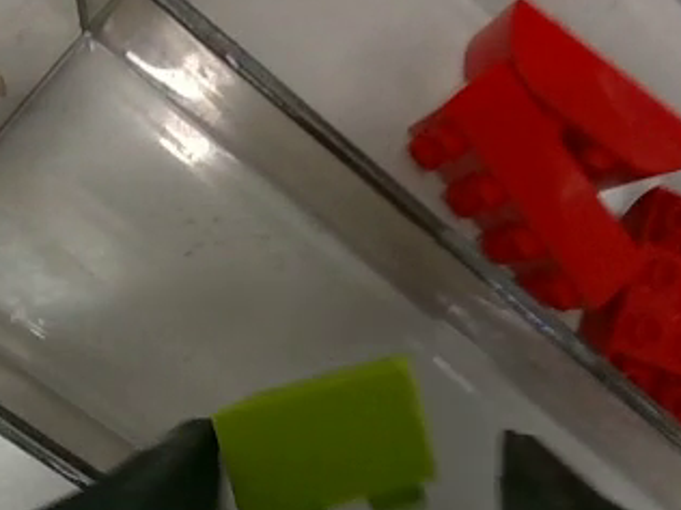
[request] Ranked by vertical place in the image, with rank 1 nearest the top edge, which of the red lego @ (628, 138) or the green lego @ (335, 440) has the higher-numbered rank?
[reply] The green lego.
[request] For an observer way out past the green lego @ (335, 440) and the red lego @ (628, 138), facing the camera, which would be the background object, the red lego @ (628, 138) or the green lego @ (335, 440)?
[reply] The green lego.
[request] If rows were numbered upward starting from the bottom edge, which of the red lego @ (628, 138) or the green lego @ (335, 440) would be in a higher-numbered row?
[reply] The red lego.
